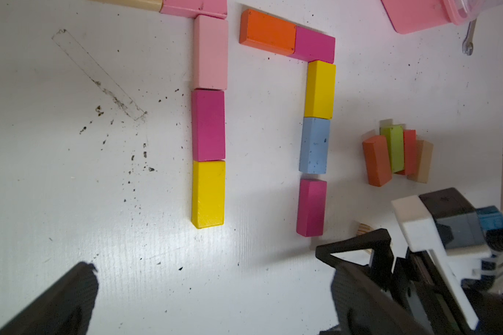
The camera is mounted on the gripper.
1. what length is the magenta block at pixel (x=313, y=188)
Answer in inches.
2.4 inches
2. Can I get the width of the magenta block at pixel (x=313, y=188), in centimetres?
3.1 centimetres
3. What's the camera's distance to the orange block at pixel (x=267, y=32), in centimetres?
24.7 centimetres
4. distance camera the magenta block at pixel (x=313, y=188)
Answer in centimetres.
27.9 centimetres
